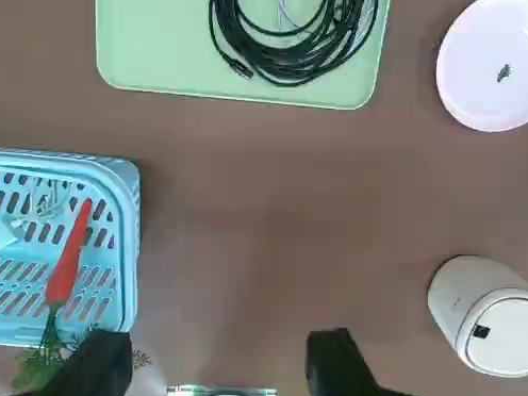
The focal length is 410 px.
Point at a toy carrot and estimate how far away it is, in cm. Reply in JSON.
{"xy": [66, 258], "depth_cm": 55.8}
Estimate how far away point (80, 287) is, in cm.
58.1
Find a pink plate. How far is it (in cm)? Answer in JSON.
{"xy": [507, 58], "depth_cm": 55.4}
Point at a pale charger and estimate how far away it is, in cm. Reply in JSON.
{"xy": [12, 232], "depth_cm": 61.4}
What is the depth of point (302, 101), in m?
0.574
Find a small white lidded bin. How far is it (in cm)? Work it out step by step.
Pixel: (495, 314)
Endpoints: (462, 359), (520, 277)
Span in pixels = √((520 - 462)² + (359 - 277)²) = 100 px
True span ≈ 13.9 cm
Distance = focal length × true span / span in pixels = 410 × 13.9 / 100 = 57.0 cm
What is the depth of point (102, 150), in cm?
59.6
